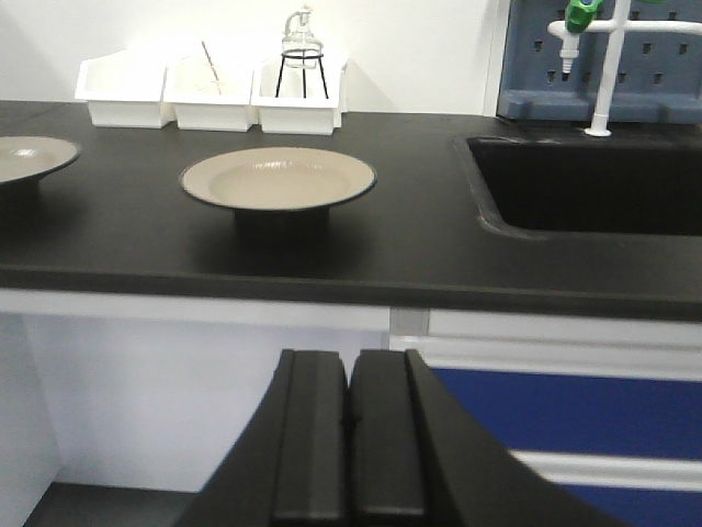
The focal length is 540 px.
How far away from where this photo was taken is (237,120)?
3.289 ft

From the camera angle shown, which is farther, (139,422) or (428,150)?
(139,422)

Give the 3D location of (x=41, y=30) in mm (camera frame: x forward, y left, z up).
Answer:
(1173, 658, 464)

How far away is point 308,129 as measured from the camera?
1.00 meters

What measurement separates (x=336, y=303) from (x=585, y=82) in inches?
33.69

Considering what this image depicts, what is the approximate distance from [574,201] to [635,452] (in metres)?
0.53

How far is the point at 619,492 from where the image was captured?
61.8 centimetres

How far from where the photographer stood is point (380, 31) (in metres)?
1.12

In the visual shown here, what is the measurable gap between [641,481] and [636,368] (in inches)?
6.12

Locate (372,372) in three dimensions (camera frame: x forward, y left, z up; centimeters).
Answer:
(11.2, -0.5, -2.6)

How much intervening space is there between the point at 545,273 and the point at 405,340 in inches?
6.03

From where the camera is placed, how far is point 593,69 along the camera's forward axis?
3.598ft

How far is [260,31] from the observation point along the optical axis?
3.751ft

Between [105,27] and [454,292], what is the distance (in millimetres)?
1031

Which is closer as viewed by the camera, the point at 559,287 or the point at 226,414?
the point at 559,287

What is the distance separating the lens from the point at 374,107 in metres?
1.19

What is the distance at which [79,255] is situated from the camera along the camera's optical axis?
55.4 cm

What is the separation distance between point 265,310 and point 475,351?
21.6 cm

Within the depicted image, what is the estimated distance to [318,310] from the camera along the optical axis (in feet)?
1.75

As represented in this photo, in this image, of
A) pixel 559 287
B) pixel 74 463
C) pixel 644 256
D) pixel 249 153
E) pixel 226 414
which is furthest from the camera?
pixel 74 463

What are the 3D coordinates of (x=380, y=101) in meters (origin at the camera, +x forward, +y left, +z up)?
(1.184, -0.067, 0.316)

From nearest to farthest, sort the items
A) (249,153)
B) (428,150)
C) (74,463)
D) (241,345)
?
1. (249,153)
2. (428,150)
3. (241,345)
4. (74,463)
